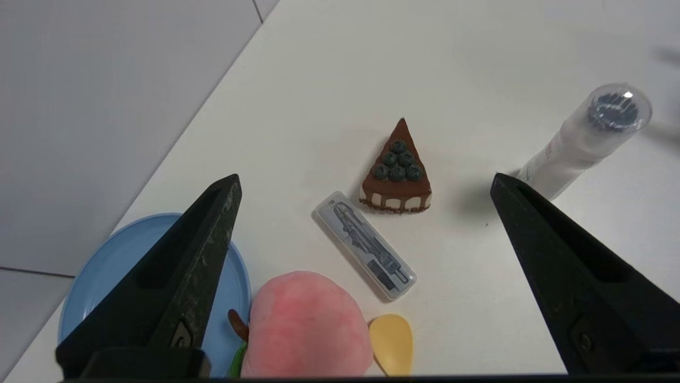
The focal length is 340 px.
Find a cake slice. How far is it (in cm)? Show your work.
Pixel: (395, 190)
Opposite edges: (378, 158), (430, 189)
Apparent span = √((430 − 378)² + (189 − 158)²) = 61 px
Actual span ≈ 6.0 cm
Depth = focal length × actual span ÷ apparent span = 340 × 6.0 ÷ 61 = 33.4 cm
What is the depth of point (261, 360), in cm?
26.4
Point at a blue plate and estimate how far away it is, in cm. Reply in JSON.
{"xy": [114, 259], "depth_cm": 38.5}
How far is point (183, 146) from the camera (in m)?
0.437
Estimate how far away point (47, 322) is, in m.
0.381
